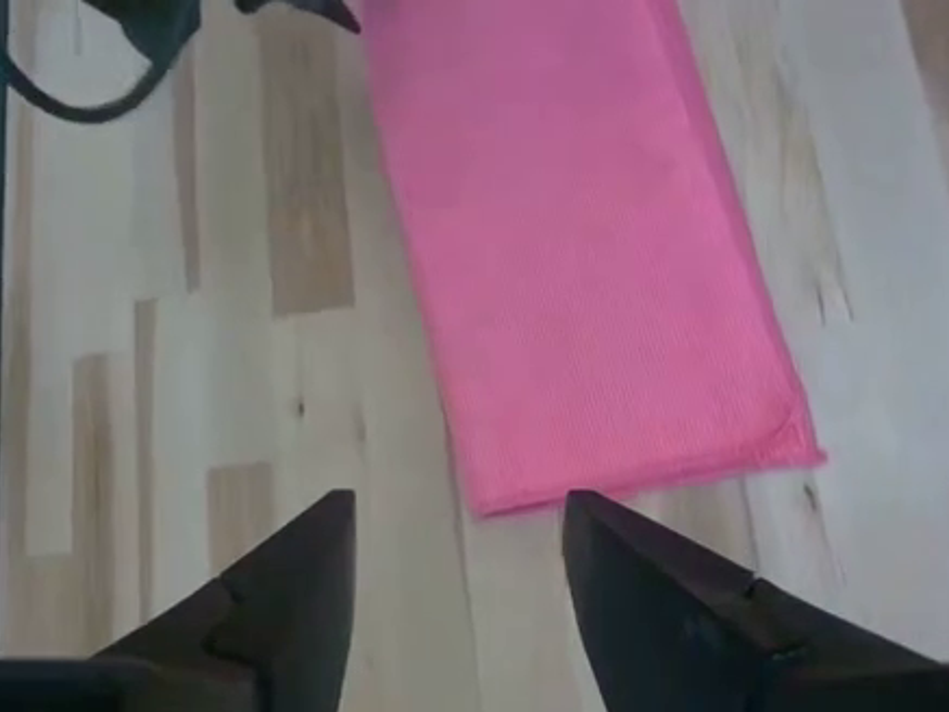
Advance the TCP 4 inches along its approach direction: would it remain short of the pink towel at pixel (619, 387)? Return a boolean. -> true
Is the gripper more to the left than the pink towel at pixel (619, 387) is? Return a boolean. -> true
